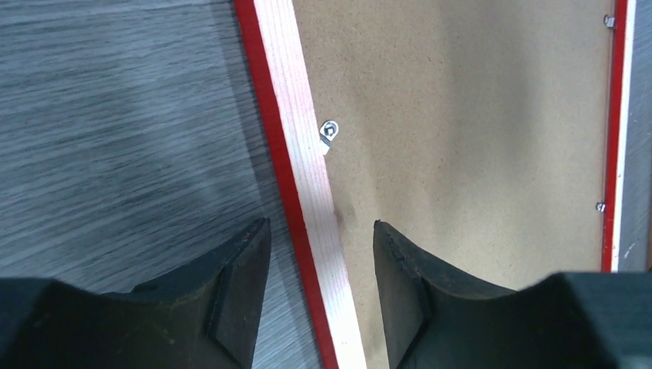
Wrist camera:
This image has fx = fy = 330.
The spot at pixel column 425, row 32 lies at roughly 6.8 inches from the camera.
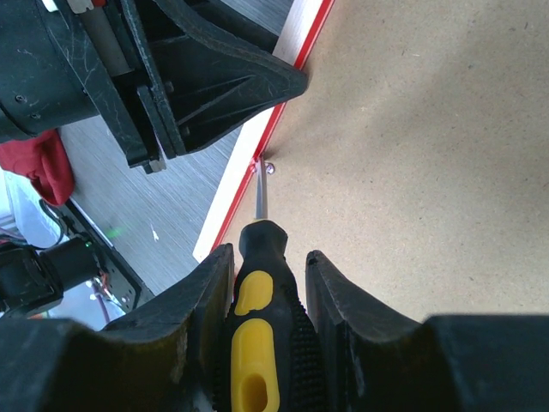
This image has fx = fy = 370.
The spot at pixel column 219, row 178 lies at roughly 12.1 inches from the camera.
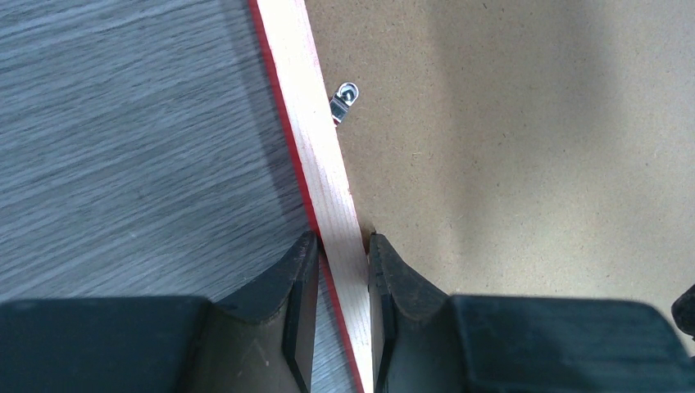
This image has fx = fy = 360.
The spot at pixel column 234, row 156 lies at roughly 5.3 inches from the camera.
